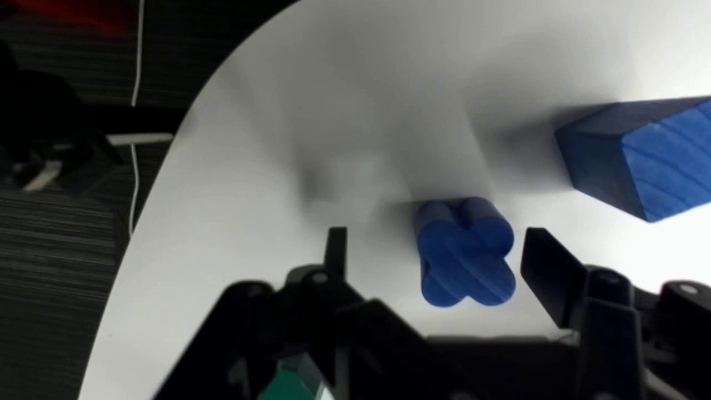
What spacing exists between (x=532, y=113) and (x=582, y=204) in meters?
0.049

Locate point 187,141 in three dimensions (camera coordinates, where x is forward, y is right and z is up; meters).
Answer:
(0.207, -0.087, 0.030)

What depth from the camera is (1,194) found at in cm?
105.4

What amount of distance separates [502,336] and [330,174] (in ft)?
0.394

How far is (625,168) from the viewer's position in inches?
5.12

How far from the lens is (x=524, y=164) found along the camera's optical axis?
0.618 feet

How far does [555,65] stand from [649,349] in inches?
4.70

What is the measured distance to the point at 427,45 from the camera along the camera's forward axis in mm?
183

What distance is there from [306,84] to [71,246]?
113.1 centimetres

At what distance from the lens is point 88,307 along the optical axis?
3.555 ft

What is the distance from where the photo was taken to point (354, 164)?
0.199 m

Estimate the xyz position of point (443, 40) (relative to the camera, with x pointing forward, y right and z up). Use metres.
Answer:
(0.182, 0.038, 0.072)

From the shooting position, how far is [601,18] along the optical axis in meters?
0.172

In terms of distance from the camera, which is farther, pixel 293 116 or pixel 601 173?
pixel 293 116

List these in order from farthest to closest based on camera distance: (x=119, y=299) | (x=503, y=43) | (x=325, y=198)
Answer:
1. (x=119, y=299)
2. (x=325, y=198)
3. (x=503, y=43)

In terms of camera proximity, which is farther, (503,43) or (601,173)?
(503,43)

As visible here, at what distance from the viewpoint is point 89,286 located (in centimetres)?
107.0
